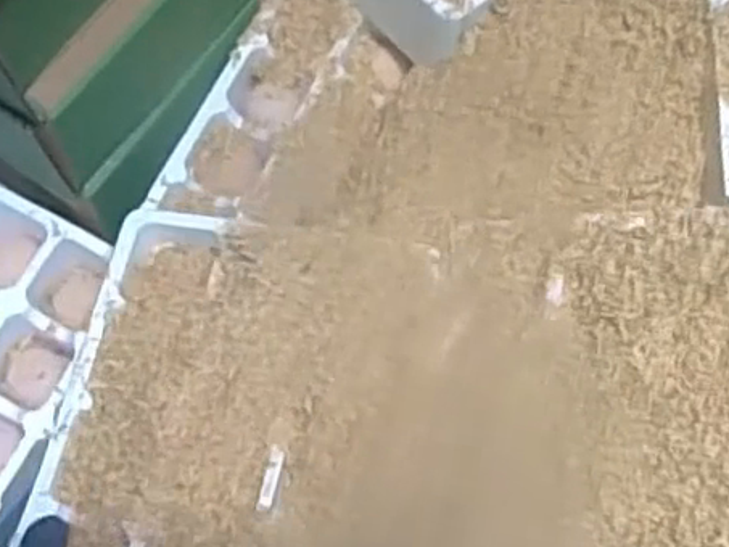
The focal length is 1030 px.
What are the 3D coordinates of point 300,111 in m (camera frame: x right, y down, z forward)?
(-0.044, -0.108, 0.699)

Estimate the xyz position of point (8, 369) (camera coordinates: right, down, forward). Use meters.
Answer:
(-0.231, 0.062, 0.652)

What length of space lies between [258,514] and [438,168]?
0.263m

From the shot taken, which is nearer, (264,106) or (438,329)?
(438,329)

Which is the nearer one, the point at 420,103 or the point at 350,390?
the point at 350,390

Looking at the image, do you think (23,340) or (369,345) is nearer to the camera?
(369,345)

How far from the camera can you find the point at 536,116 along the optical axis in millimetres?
669

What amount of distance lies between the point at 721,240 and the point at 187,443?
0.282 m

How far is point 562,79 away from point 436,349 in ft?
0.733

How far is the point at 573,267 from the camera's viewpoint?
533mm

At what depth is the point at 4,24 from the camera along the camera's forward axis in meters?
0.511

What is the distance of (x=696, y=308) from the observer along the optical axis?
0.498 metres

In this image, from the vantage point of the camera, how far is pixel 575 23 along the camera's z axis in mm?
668

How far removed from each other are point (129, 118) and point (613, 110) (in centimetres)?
30.3

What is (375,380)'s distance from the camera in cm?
52.4

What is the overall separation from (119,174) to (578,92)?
0.969ft

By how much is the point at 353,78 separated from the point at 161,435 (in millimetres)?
314

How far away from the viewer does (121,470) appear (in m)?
0.521

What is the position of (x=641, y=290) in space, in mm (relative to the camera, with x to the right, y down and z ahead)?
(134, 9, 511)

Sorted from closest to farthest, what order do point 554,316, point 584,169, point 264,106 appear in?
point 554,316
point 584,169
point 264,106

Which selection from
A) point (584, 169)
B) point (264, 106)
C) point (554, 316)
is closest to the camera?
point (554, 316)

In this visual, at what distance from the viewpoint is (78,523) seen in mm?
519

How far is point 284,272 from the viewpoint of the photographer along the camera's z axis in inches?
21.86
